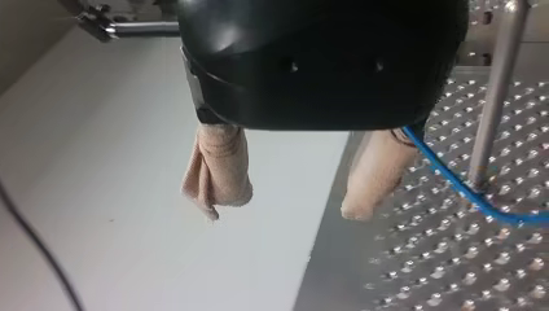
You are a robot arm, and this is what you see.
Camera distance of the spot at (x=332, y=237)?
12.4 inches
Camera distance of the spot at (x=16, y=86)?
83.0 inches
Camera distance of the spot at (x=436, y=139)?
14.0 inches
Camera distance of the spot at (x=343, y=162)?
14.3 inches
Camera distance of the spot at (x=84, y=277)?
45.4 inches
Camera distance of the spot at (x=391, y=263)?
11.4 inches
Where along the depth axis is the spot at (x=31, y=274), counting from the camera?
47.8 inches
